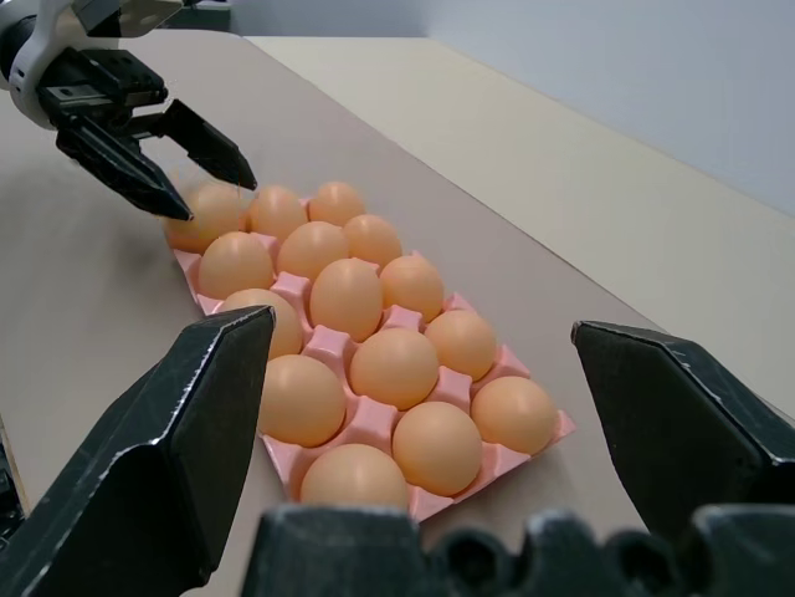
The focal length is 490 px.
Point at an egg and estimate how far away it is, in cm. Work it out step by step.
Pixel: (437, 448)
Opposite edges: (395, 428), (479, 465)
Size in pixels = √((479 − 395)² + (465 − 428)²) = 92 px
Real size ≈ 3.9 cm
Distance from the camera = focal length × real size / size in pixels = 490 × 3.9 / 92 = 20.8 cm
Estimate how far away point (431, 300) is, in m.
0.282
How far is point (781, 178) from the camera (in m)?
0.553
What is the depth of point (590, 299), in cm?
37.3
